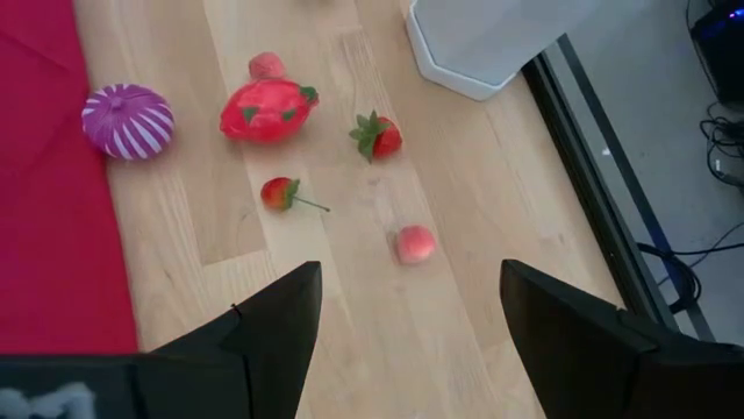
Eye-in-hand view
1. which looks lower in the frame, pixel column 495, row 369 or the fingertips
pixel column 495, row 369
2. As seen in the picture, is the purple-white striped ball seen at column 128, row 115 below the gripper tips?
no
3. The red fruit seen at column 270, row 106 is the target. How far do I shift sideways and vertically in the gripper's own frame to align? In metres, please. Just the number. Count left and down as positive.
[0.087, -0.031]
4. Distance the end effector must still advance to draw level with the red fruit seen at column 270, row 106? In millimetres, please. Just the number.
188
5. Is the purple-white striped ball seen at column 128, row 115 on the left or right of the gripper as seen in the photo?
left
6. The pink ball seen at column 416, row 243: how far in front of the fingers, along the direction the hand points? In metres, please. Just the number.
0.174
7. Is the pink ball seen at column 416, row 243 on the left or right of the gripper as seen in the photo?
right
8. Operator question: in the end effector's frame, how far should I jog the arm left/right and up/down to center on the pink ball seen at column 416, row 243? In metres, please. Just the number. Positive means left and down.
[-0.023, 0.072]
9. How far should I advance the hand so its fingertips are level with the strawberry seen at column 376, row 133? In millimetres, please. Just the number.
216
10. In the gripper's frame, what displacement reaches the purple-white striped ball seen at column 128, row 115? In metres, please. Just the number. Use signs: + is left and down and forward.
[0.176, -0.028, 0.161]
